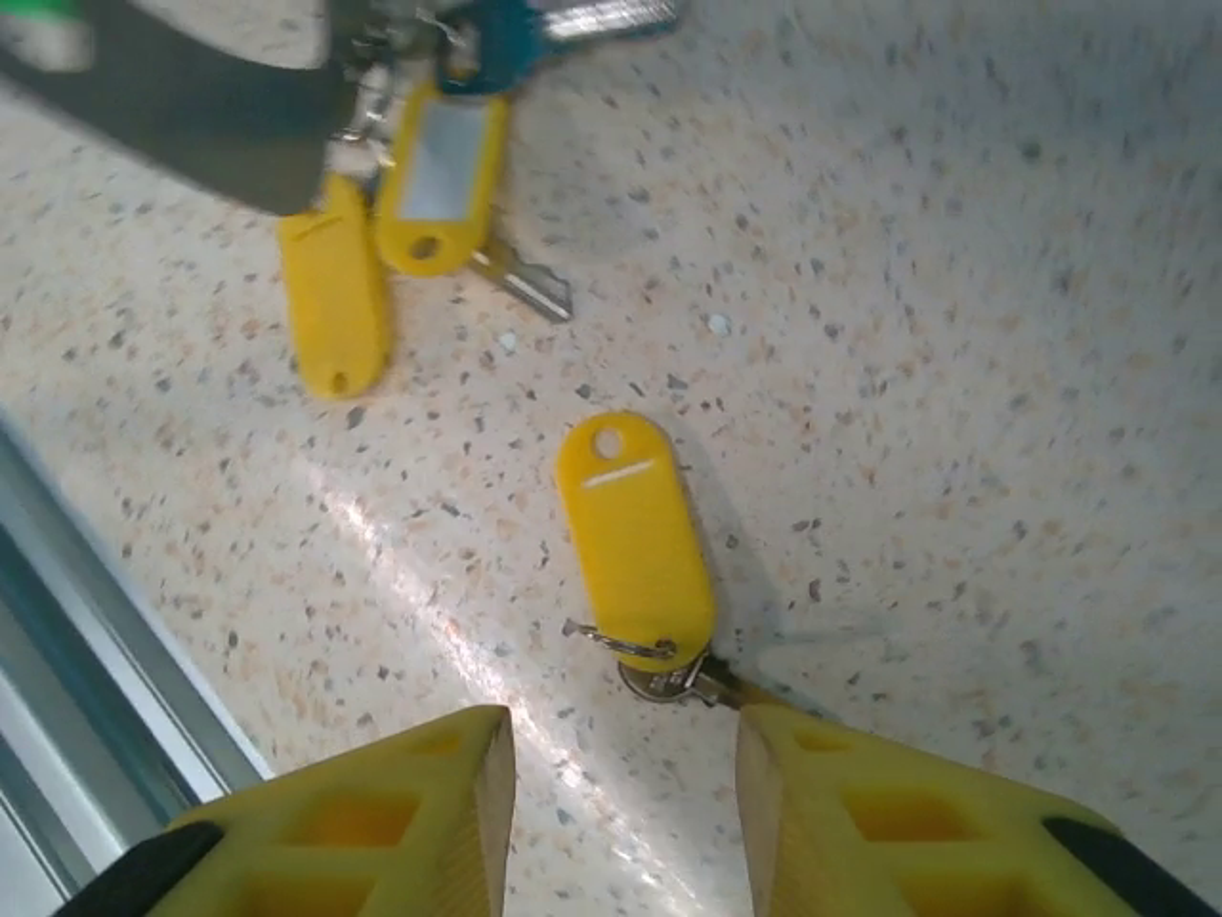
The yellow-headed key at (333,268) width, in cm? ~2.1cm
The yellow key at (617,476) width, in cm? ~2.2cm
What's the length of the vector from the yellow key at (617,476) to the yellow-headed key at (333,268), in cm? ~7.3cm
